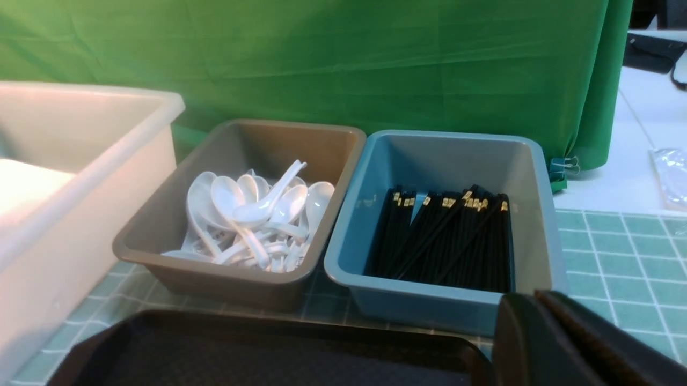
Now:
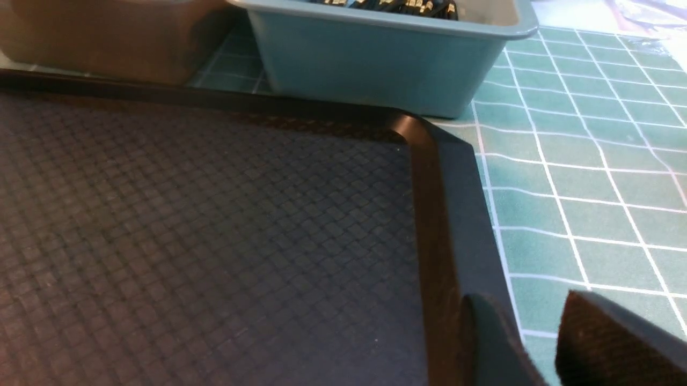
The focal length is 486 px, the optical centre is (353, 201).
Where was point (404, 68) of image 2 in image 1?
[463, 312]
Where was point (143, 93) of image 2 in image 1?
[266, 325]
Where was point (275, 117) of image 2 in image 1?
[363, 345]
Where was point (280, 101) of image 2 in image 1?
[367, 330]
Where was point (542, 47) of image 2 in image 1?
[588, 240]
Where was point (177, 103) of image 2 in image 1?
[291, 333]
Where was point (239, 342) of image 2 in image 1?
out of view
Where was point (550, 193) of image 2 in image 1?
out of view
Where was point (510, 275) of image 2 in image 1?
out of view
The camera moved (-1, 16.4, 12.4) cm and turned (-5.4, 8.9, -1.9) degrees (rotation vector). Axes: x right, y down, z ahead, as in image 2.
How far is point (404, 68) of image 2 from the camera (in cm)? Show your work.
In image 1: (463, 312)
Lens distortion: small
Corrected for the turn = (463, 312) rotated by (5.4, -8.9, 1.9) degrees = (382, 265)
Shift in y = 265 − 68 = 197 px
Pixels from centre = 265 − 201 = 64 px
Depth = (focal length × move down − pixels from centre × move ahead) ÷ shift = (486 × 16.4 − 64 × 12.4) ÷ 197 = (7970.4 − 793.6) ÷ 197 = 7176.8 ÷ 197 = 36.4 cm
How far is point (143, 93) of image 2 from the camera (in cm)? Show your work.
In image 1: (266, 325)
Lens distortion: small
Corrected for the turn = (266, 325) rotated by (5.4, -8.9, 1.9) degrees = (184, 277)
Shift in y = 277 − 93 = 184 px
Pixels from centre = 277 − 201 = 76 px
Depth = (focal length × move down − pixels from centre × move ahead) ÷ shift = (486 × 16.4 − 76 × 12.4) ÷ 184 = (7970.4 − 942.4) ÷ 184 = 7028 ÷ 184 = 38.2 cm
